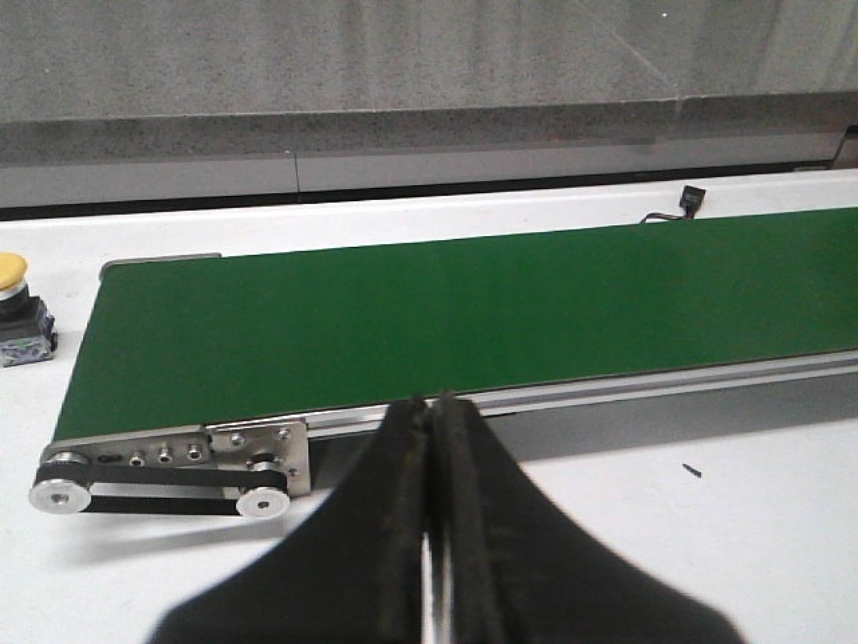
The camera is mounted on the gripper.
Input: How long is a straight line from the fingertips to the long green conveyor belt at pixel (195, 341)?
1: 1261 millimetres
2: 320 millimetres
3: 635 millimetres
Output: 2
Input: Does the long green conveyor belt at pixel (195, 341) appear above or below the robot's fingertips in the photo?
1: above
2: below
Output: 1
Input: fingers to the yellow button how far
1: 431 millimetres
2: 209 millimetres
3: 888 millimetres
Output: 1
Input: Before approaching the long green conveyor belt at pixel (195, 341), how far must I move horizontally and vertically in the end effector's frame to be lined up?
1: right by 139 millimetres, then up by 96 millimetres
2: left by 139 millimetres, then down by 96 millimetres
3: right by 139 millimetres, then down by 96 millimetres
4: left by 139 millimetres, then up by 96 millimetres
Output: 2
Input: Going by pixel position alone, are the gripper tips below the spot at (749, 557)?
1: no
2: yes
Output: 1
